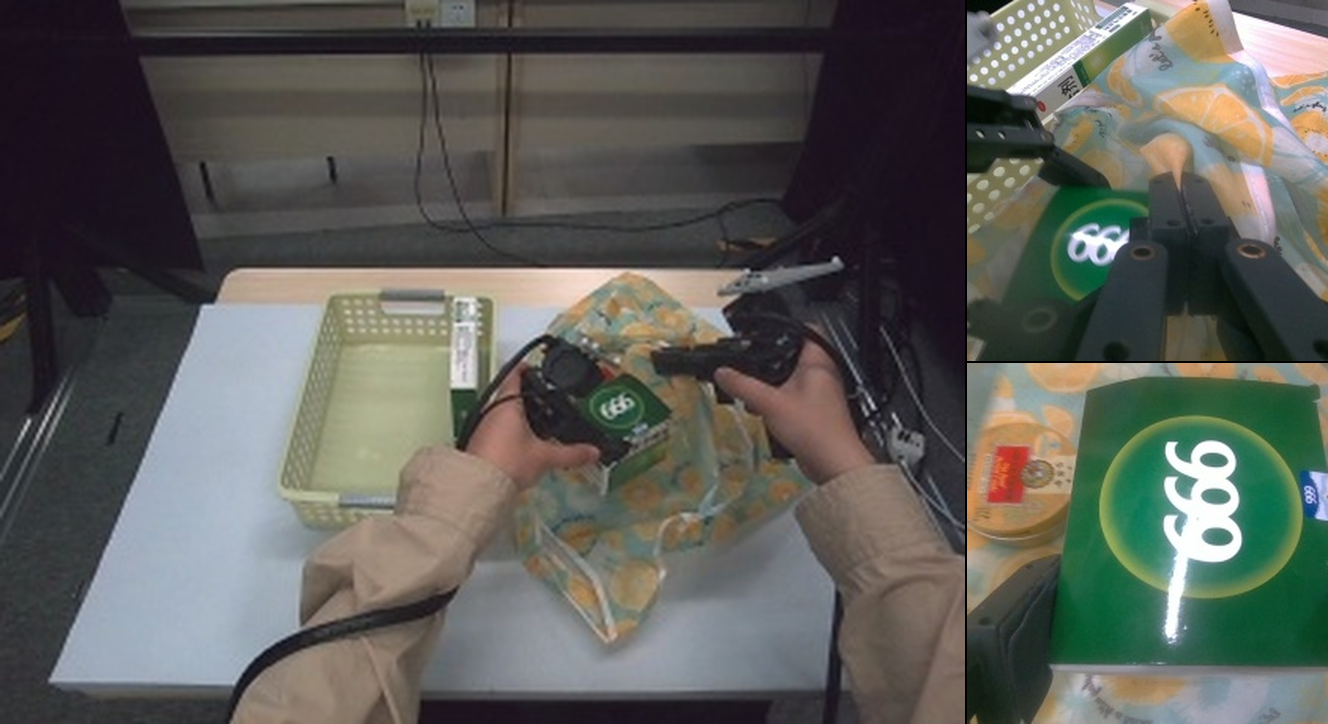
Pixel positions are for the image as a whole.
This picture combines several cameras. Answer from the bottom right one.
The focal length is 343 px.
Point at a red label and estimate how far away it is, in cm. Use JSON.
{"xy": [1014, 494], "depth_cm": 18.6}
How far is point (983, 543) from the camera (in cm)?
18.1
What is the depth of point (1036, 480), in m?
0.191
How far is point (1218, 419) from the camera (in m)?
0.087
